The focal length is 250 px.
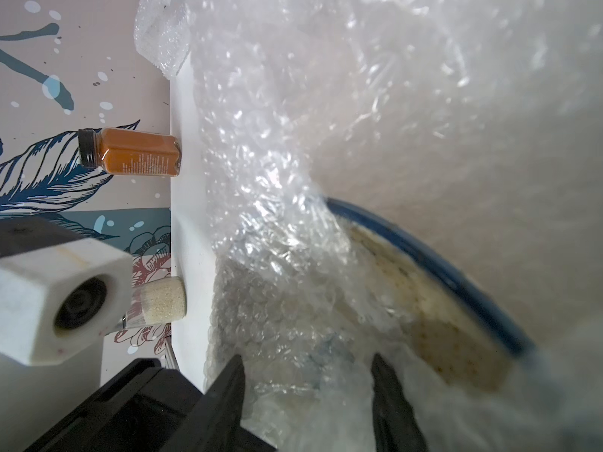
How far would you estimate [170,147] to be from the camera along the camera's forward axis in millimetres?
351

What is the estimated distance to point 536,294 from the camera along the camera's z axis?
6.6 centimetres

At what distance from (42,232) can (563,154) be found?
0.159 m

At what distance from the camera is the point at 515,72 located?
64mm

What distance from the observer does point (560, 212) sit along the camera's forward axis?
6.0 centimetres

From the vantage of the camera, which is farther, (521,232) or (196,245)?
(196,245)

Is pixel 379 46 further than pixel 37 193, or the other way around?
pixel 37 193

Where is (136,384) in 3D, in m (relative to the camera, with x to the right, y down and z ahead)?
(-0.081, 0.073, 0.128)

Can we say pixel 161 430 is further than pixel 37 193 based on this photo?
No

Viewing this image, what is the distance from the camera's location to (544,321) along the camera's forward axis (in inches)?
2.58

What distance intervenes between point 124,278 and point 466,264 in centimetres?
12.2

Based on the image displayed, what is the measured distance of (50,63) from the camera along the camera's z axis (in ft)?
1.183

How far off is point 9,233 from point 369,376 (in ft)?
0.434

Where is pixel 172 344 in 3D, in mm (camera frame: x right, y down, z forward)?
(-263, 225, 524)

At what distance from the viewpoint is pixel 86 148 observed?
0.983 ft

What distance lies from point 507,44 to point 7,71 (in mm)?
540

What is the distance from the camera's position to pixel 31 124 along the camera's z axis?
14.41 inches

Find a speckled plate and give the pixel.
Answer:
[438,313]
